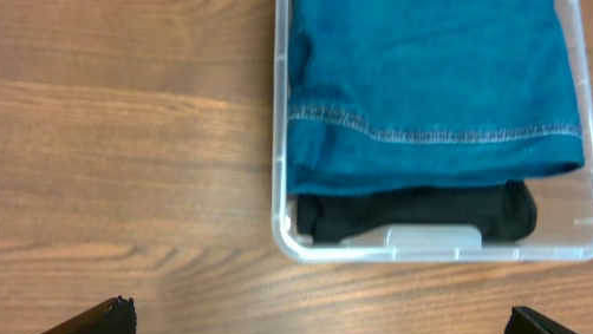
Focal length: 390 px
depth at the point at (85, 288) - 37.2 centimetres.
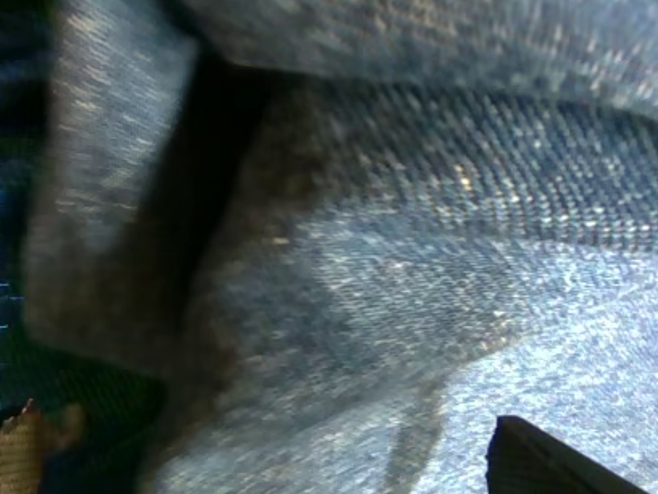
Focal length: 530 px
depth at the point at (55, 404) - 12.3 centimetres.
